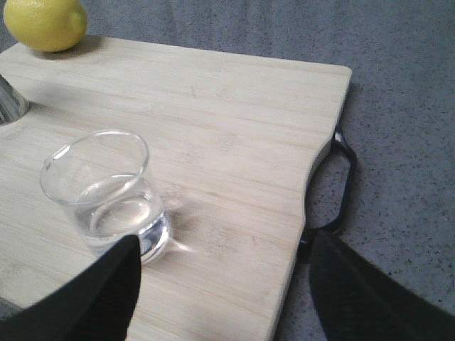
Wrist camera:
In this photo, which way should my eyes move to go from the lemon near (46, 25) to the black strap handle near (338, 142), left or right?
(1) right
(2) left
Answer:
1
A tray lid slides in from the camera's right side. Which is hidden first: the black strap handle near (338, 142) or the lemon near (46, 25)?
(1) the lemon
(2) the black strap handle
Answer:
2
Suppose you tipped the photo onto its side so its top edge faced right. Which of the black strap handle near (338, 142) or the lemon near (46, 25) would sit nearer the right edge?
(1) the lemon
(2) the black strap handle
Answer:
1
